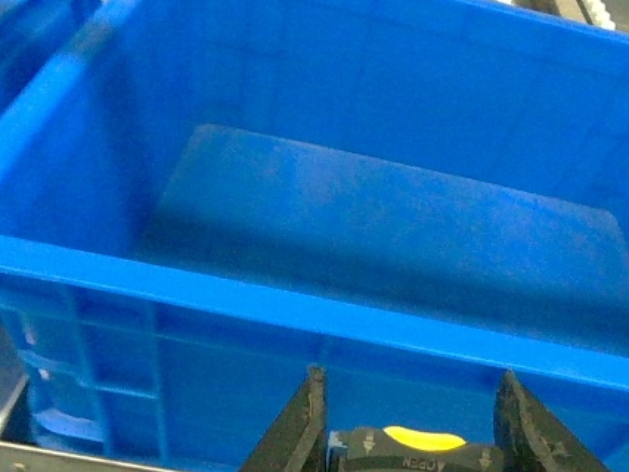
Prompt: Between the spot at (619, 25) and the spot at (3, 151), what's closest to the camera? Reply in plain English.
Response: The spot at (3, 151), by the look of it.

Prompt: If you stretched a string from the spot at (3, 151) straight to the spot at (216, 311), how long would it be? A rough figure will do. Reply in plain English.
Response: approx 4 inches

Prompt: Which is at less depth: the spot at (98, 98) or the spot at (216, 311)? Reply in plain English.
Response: The spot at (216, 311).

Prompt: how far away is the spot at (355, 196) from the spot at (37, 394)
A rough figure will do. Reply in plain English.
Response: Approximately 11 inches.

